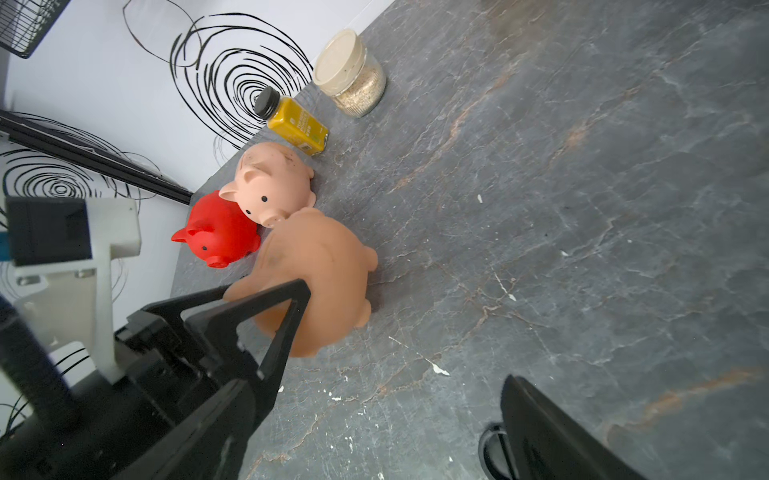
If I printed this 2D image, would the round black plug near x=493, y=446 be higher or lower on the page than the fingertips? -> Lower.
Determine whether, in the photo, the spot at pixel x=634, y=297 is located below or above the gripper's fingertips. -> Above.
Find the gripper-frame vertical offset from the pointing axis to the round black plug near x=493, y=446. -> Down by 12.6 centimeters.
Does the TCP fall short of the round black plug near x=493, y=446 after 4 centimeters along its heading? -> Yes.
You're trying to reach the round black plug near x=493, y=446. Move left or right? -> Right.
